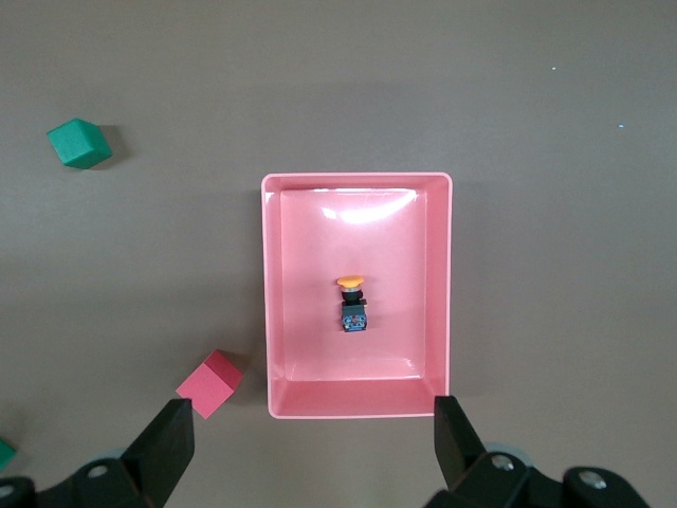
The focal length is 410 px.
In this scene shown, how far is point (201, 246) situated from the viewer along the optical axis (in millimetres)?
616

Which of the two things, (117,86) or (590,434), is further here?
(590,434)

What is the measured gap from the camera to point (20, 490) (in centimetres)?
9.6

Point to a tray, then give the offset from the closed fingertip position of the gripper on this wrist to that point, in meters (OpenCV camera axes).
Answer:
(317,318), offset (-0.024, 0.036, 0.464)

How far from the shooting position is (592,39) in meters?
0.589

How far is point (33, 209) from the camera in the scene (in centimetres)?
60.9

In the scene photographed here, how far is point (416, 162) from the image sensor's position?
605 millimetres

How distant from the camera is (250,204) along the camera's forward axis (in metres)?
0.610

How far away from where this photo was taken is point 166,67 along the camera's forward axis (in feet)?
1.934

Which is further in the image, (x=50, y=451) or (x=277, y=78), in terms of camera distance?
(x=50, y=451)

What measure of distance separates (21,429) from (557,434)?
0.853 metres

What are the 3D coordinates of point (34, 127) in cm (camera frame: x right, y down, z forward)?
(-45.1, -18.9, 59.7)

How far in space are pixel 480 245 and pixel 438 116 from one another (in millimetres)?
200

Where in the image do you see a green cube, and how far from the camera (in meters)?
(79, 143), 0.553 meters

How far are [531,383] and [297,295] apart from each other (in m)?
0.392

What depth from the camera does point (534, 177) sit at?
0.608 metres

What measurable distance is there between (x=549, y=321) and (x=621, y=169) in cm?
25.1

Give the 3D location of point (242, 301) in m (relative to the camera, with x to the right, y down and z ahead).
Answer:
(-0.150, 0.069, 0.625)
